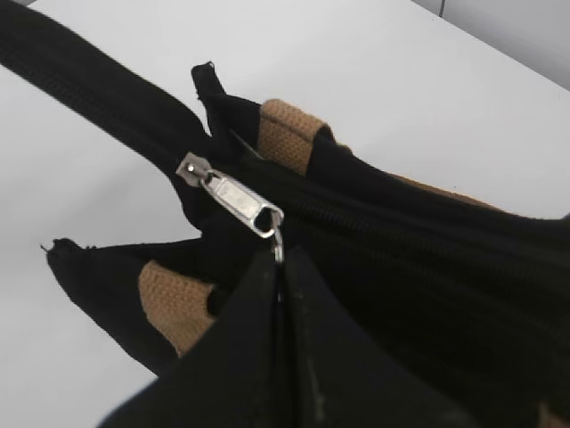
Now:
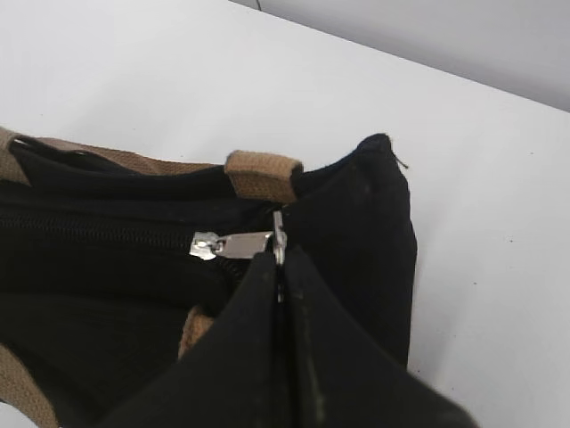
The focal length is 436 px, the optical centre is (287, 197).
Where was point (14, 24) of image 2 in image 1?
out of view
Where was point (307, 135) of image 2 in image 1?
[483, 167]
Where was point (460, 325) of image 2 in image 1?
out of view
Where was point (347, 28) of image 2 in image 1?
[538, 63]
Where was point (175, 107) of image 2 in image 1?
[341, 100]
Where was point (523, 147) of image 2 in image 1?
out of view
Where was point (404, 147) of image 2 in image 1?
out of view
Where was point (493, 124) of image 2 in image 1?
out of view
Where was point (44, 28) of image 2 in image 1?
out of view
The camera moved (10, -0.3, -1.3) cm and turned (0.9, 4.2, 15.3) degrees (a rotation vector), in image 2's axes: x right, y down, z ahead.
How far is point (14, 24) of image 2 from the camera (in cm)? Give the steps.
In image 1: out of view, so can't triangulate
Depth ≈ 51.7 cm
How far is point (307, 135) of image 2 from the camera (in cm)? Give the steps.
In image 1: (483, 167)
Lens distortion: small
With the camera's turn undone = (483, 167) rotated by (-0.9, -4.2, -15.3) degrees = (432, 130)
Disparity in x = 432 − 307 = 125 px
Pixels from centre = 432 − 287 = 145 px
Depth = (focal length × move right − pixels from centre × move ahead) / disparity = (436 × 10 − 145 × (-1.3)) / 125 = (4360 − (-188.5)) / 125 = 4548.5 / 125 = 36.4 cm
